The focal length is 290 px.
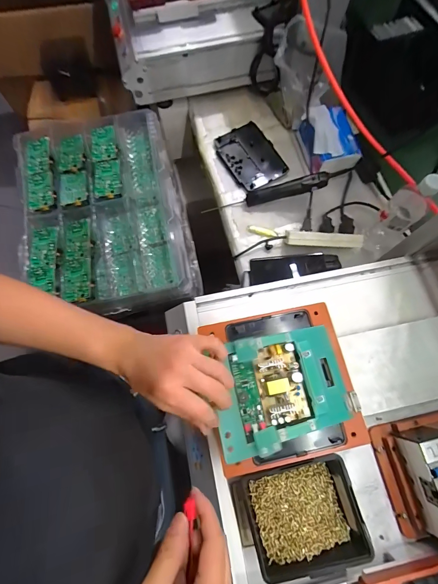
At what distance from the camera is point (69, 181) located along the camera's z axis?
0.698 m

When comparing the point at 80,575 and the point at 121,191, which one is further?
the point at 121,191

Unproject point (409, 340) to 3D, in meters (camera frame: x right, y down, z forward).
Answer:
(0.299, 0.076, 0.457)

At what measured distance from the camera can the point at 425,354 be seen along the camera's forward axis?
1.476 ft

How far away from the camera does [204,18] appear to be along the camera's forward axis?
0.705 m

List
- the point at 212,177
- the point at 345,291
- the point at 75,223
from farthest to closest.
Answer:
the point at 212,177 > the point at 75,223 > the point at 345,291

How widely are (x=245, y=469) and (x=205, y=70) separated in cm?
87.8

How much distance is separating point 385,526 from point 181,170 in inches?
42.77

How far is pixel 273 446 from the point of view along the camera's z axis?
0.334 metres

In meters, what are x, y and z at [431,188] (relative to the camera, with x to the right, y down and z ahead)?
(0.359, -0.175, 0.491)

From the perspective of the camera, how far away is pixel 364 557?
34.9 centimetres

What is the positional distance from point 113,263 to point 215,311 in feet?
1.043

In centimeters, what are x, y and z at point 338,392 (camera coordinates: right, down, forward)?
(16.2, 13.5, 39.3)

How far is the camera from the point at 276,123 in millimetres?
780

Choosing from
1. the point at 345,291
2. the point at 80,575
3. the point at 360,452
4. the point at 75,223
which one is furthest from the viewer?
the point at 75,223

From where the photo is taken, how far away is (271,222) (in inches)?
28.04

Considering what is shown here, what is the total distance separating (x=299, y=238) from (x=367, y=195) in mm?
251

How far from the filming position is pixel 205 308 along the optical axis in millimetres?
501

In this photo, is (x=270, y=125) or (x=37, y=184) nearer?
(x=37, y=184)

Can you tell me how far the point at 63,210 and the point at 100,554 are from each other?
0.646 m

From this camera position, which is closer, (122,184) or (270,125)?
(122,184)

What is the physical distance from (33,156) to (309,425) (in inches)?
33.03

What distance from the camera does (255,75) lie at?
30.62 inches
